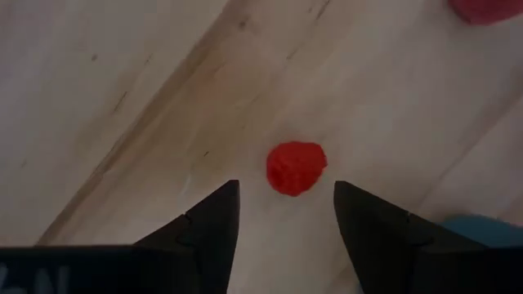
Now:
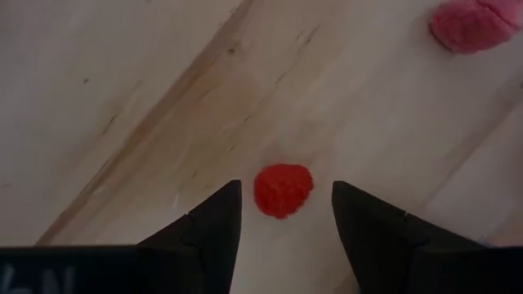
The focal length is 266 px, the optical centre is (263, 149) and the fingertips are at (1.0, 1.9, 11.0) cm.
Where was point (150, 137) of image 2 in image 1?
[162, 115]
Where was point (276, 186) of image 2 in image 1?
[289, 164]
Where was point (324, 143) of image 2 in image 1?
[337, 120]
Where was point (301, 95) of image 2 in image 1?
[313, 72]
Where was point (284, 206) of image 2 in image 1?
[297, 183]
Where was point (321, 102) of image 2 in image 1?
[333, 79]
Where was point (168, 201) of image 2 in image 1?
[180, 182]
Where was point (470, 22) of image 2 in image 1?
out of view
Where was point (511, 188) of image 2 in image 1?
out of view
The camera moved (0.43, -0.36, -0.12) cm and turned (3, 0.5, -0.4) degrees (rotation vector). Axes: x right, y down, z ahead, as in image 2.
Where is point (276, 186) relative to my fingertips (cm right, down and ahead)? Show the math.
Match in image 1: (289, 164)
Lens distortion: small
With the camera's turn undone = (289, 164) rotated by (-3, -0.5, 0.4) degrees = (287, 178)
Shift in x = 287 - 276 = 11 px
Pixels from centre = 287 - 263 = 24 px
Depth = (focal length * move right - pixels from centre * move ahead) / shift = (266 * 0.43 - 24 * (-0.12)) / 11 = (114.38 - (-2.88)) / 11 = 117.26 / 11 = 10.7 cm
Right of the camera = (x - centre x) * depth / focal length = (276 - 263) * 10.7 / 266 = 0.5 cm
Down from the camera = (y - centre y) * depth / focal length = (186 - 149) * 10.7 / 266 = 1.5 cm
Offset = (right, down, depth) - fingertips = (0.5, 1.5, 10.7) - (1.0, 1.9, 11.0) = (-0.5, -0.4, -0.3) cm
Between the fingers? yes
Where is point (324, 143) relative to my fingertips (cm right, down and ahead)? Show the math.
Match in image 1: (337, 120)
Lens distortion: small
With the camera's turn undone = (337, 120) rotated by (-3, -0.5, 0.4) degrees = (334, 135)
Shift in x = 334 - 324 = 10 px
Pixels from centre = 334 - 263 = 71 px
Depth = (focal length * move right - pixels from centre * move ahead) / shift = (266 * 0.43 - 71 * (-0.12)) / 10 = (114.38 - (-8.52)) / 10 = 122.9 / 10 = 12.3 cm
Right of the camera = (x - centre x) * depth / focal length = (324 - 263) * 12.3 / 266 = 2.8 cm
Down from the camera = (y - centre y) * depth / focal length = (143 - 149) * 12.3 / 266 = -0.3 cm
Offset = (right, down, depth) - fingertips = (2.8, -0.3, 12.3) - (1.0, 1.9, 11.0) = (1.8, -2.2, 1.3) cm
Between the fingers? no
